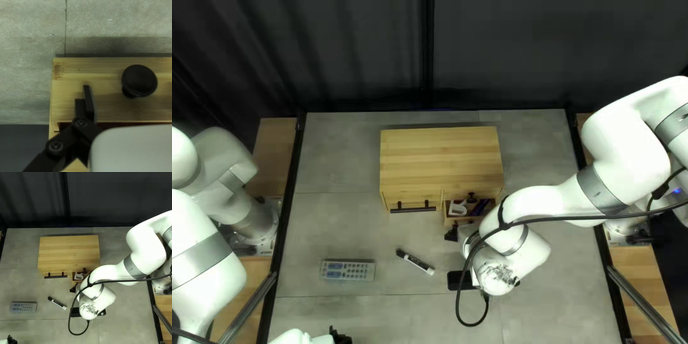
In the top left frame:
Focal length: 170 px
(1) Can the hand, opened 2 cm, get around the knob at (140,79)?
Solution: No
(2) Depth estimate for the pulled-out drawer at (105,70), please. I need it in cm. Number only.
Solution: 17.6
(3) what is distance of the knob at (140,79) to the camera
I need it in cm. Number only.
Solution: 15.9
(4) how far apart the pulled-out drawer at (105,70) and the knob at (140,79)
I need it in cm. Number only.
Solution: 3.6
